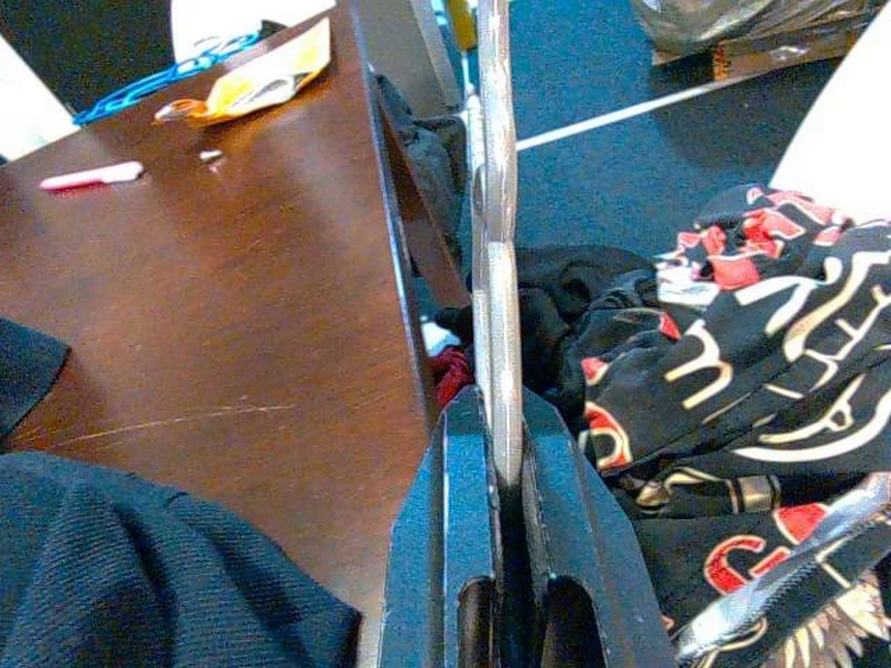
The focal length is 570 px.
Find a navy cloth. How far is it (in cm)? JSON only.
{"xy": [128, 571], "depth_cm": 12.5}
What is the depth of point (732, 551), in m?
0.278
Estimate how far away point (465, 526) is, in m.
0.071
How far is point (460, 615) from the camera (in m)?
0.063
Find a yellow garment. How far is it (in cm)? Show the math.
Pixel: (273, 77)
Edge pixels: (189, 123), (329, 46)
Size in the image = sqrt((329 - 189)**2 + (123 - 46)**2) = 160 px
Actual size ~ 13.4 cm
Distance = focal length * actual size / size in the image = 570 * 13.4 / 160 = 47.7 cm
